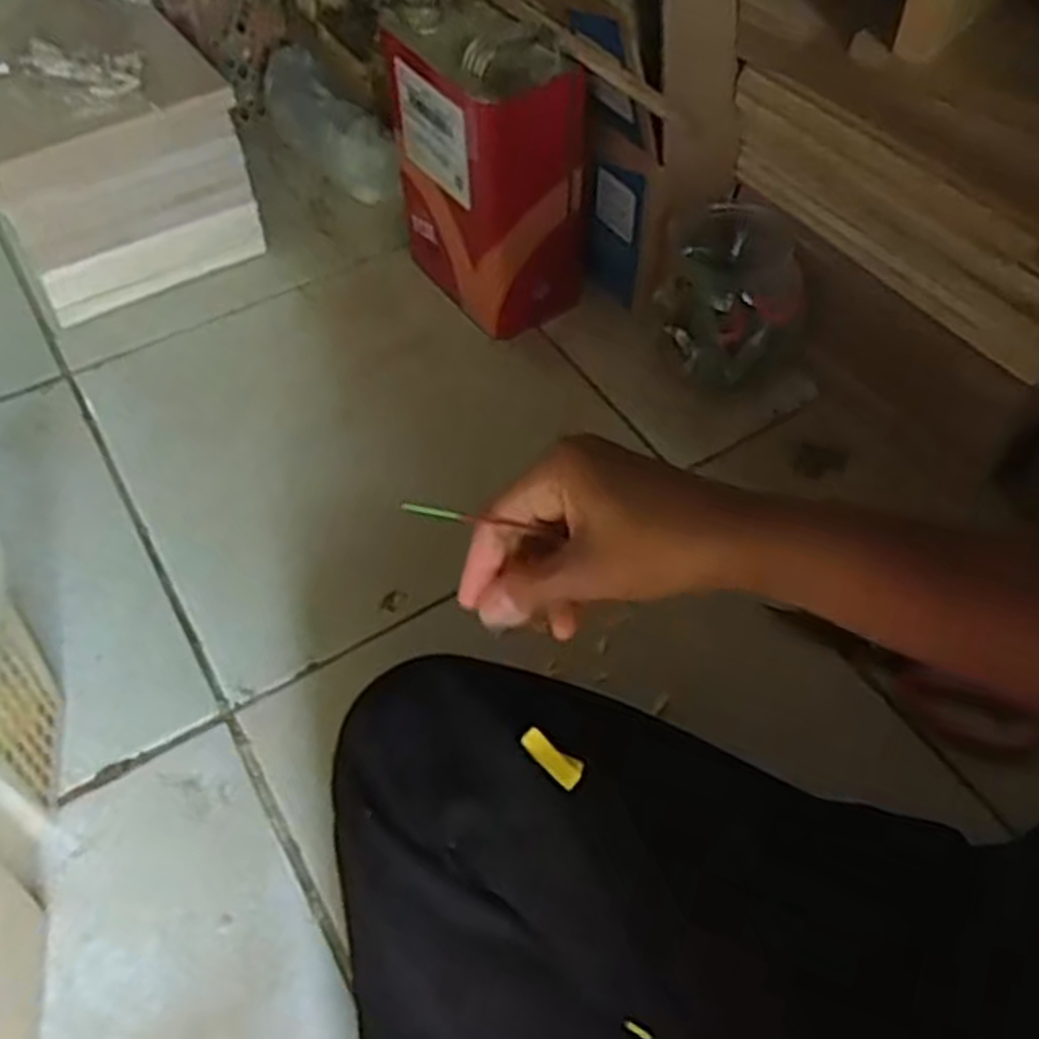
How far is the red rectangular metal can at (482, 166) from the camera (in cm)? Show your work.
Endpoints: (384, 32), (560, 313)
Physical size ≈ 30.0 cm
Apparent size = √((560 − 384)² + (313 − 32)²) = 332 px
Focal length ≈ 930 px
Distance from the camera = focal length × physical size / apparent size = 930 × 30.0 / 332 = 84.0 cm
